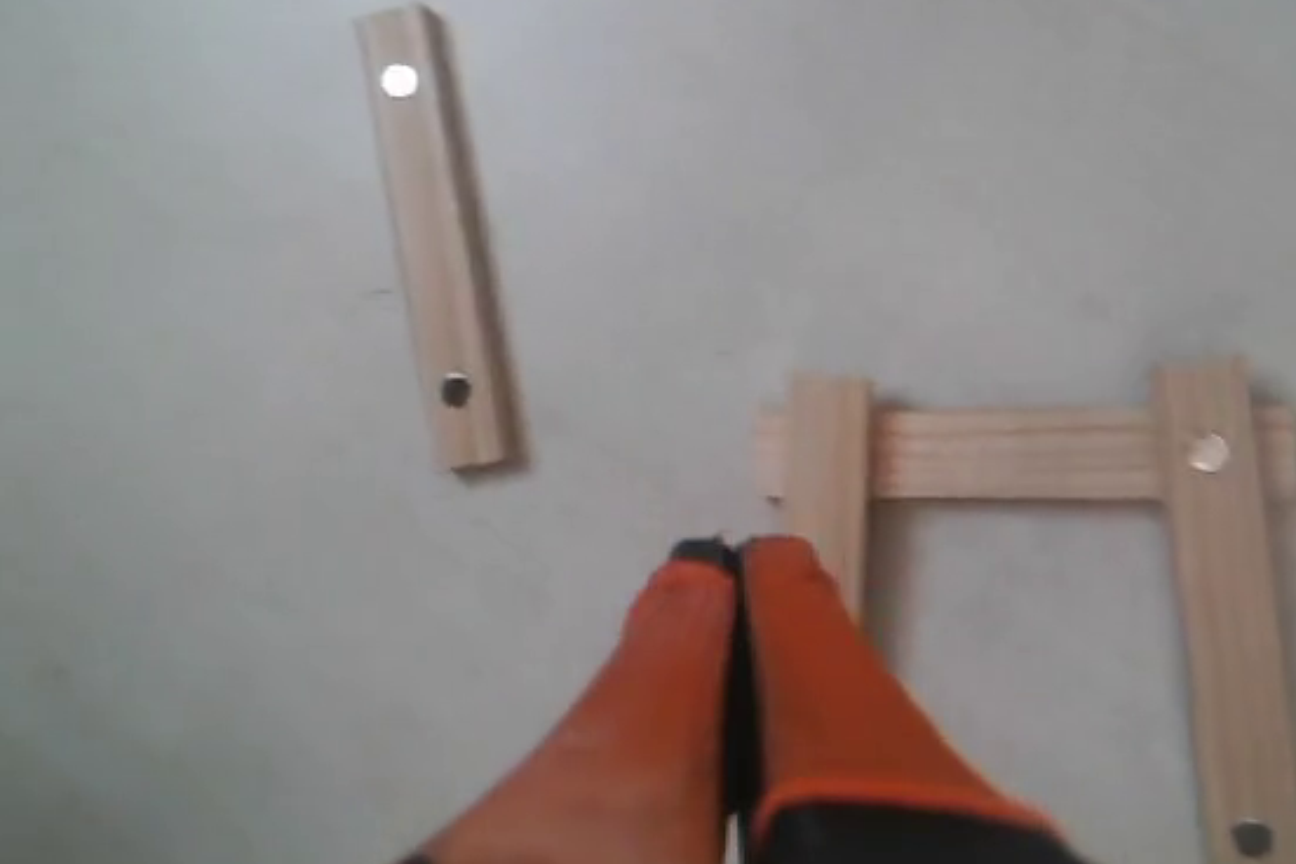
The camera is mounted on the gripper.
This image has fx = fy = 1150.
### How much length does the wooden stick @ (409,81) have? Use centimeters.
10.9 centimetres

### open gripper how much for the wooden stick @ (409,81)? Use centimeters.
2.0 centimetres

